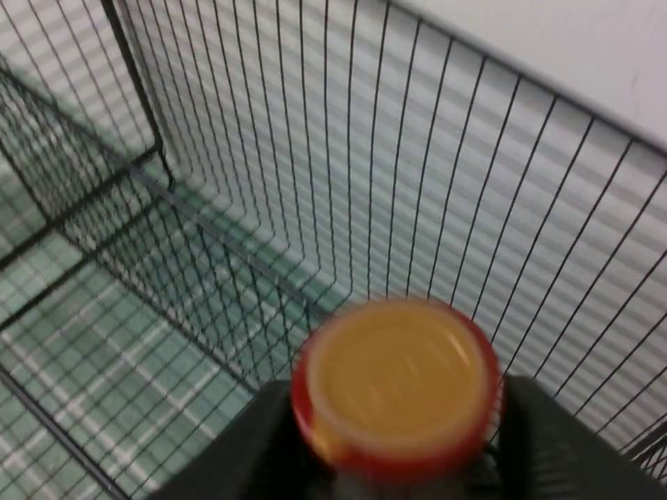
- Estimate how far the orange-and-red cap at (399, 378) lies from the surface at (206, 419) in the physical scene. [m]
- Approx. 0.344 m
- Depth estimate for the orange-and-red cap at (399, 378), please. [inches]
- Approx. 3.5 in
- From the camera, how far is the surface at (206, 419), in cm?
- Approx. 40.9 cm
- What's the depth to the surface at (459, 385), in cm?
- Approx. 8.7 cm
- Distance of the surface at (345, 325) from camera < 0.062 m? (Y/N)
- N
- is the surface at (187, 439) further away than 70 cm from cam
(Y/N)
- N
